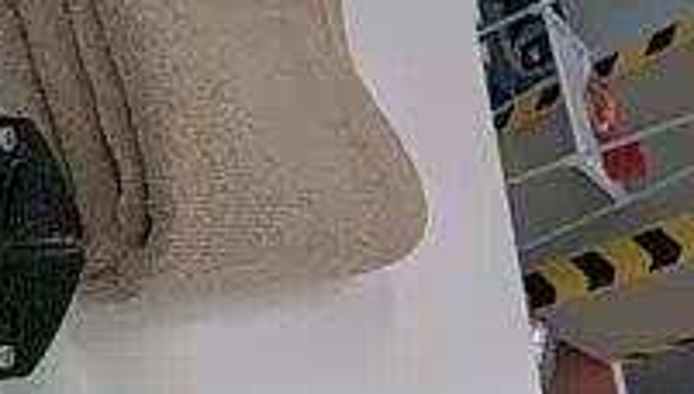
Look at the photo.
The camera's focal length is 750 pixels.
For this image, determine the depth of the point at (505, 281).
49.2 cm.
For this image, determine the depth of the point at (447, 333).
41.4 cm.
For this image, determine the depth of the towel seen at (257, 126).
27.4 cm.
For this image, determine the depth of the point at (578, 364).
271.9 cm.
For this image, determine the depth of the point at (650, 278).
221.0 cm.
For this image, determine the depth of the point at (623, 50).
241.3 cm.
